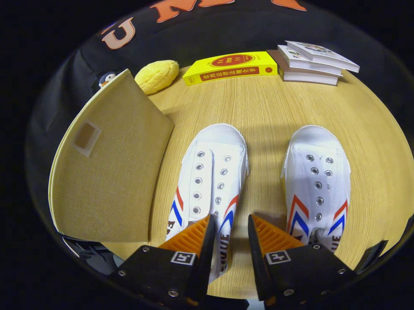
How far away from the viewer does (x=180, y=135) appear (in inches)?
10.81

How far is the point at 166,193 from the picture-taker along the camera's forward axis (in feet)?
0.705

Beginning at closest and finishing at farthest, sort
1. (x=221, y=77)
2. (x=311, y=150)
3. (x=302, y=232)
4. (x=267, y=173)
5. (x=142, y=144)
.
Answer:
(x=302, y=232)
(x=311, y=150)
(x=267, y=173)
(x=142, y=144)
(x=221, y=77)

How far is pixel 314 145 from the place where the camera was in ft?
0.404

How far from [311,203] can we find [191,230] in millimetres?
109

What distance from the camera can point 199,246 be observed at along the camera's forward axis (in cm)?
7.9

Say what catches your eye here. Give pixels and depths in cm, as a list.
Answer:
- storage box (109, 173): 14.6 cm
- matt wood-grain table (269, 107): 23.3 cm

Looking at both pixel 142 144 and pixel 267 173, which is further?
pixel 142 144

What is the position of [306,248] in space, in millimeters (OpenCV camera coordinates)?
(57, 65, 51)

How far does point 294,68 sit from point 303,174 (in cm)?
31.6

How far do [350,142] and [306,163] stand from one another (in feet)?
0.427

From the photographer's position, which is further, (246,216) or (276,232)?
(246,216)

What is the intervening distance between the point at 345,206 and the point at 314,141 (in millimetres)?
91

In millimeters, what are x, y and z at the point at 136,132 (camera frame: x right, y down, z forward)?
(-108, -39, 194)

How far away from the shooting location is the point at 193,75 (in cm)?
34.6

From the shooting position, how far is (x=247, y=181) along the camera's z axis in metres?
0.178

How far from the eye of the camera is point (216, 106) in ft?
0.928

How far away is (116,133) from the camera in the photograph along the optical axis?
0.158 metres
